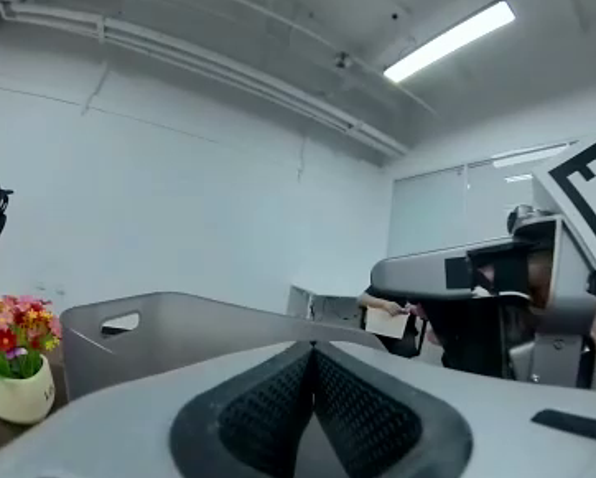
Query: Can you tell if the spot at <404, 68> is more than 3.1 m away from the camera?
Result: no
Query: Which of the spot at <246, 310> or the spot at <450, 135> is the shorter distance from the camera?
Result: the spot at <246, 310>
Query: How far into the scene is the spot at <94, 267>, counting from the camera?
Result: about 1.98 m
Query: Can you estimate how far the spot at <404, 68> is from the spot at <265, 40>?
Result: about 1.66 m
